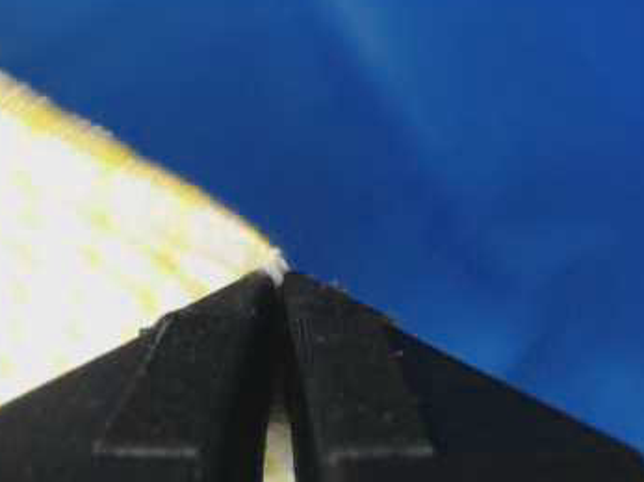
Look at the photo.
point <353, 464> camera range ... 8.5cm
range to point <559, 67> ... 31.5cm
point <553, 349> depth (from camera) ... 28.9cm
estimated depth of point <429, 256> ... 29.9cm
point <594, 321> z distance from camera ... 29.1cm
